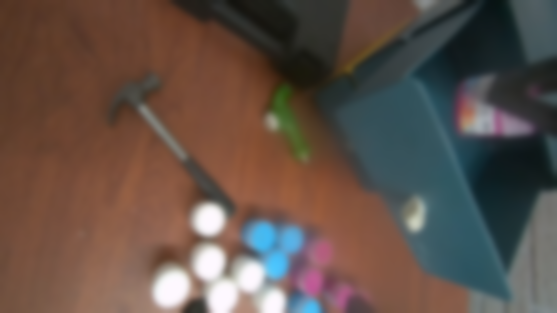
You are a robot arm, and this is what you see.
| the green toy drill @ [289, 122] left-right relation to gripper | right |
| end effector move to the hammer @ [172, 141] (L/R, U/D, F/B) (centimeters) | left by 11.5 / up by 0.0 / forward by 18.0 |
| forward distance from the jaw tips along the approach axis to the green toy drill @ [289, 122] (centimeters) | 24.9 |
